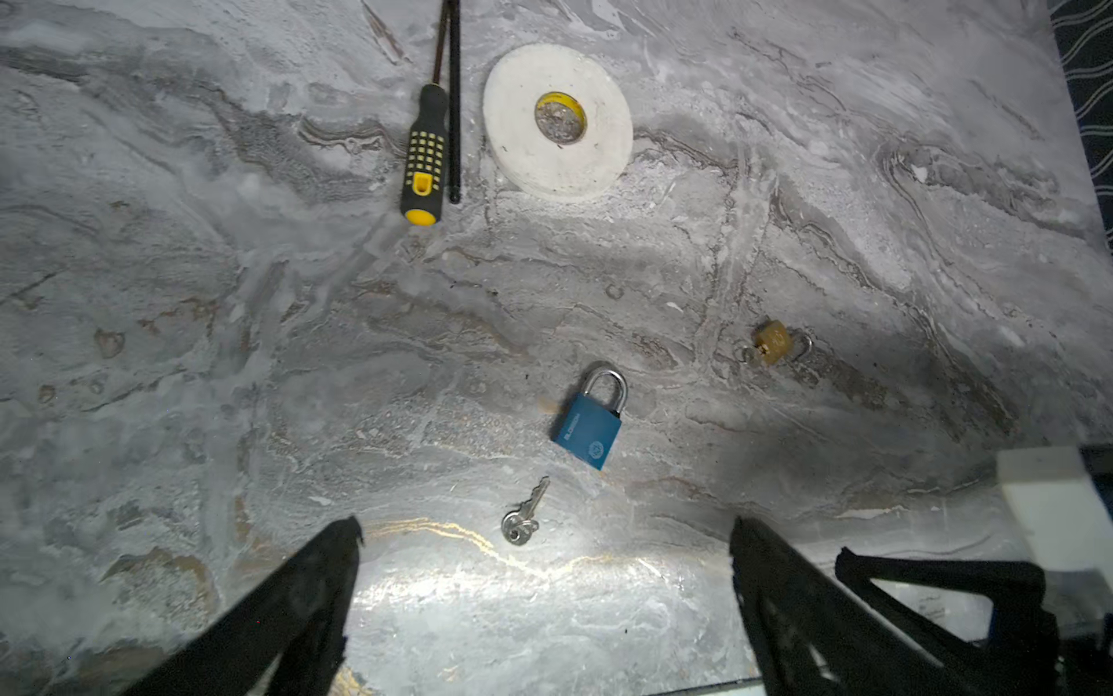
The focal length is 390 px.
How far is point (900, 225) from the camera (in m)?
0.379
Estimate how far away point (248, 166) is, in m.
0.243
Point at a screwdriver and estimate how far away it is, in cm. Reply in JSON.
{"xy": [425, 157], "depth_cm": 24.4}
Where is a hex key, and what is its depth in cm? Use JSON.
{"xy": [454, 102], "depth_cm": 27.6}
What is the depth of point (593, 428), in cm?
25.4
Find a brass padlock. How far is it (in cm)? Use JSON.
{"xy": [773, 343], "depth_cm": 30.6}
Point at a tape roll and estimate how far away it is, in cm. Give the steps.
Pixel: (557, 120)
Edges: (557, 45), (557, 200)
Apparent span = 200 - 45 = 155 px
True span: about 12.0 cm
Depth = focal length * true span / apparent span = 390 * 12.0 / 155 = 30.2 cm
